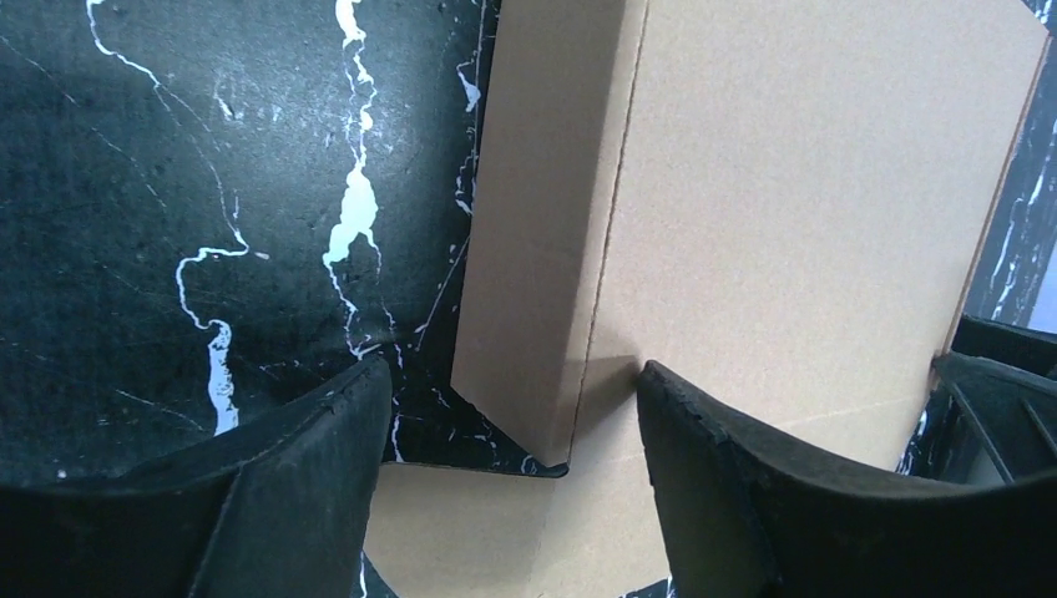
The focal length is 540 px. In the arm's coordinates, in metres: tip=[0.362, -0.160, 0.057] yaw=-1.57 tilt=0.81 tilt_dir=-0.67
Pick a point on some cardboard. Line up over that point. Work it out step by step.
Cardboard: at (732, 214)
Where the gripper would land: (510, 368)
Error right in the image ≈ 0.063 m
Error up in the image ≈ 0.040 m
Image right, in the arm's axes = (cos(yaw), sin(yaw)) = (cos(-1.57), sin(-1.57)) = (0.001, -1.000)
Image up, in the arm's axes = (-sin(yaw), cos(yaw)) = (1.000, 0.001)
Move = error right × image right + error up × image up = 0.063 × (0.001, -1.000) + 0.040 × (1.000, 0.001) = (0.040, -0.063) m
New position = tip + move = (0.362, -0.160) + (0.040, -0.063) = (0.402, -0.223) m
Length of the move = √(0.040² + (-0.063)²) = 0.075 m
Lined up to begin with (within 0.02 m)? 0.075 ≥ 0.02, so no
